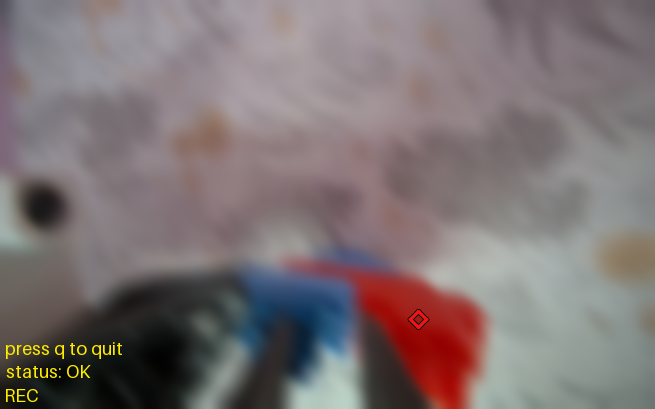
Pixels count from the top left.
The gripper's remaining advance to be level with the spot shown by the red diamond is 0.008 m.
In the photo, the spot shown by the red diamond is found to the right of the gripper.
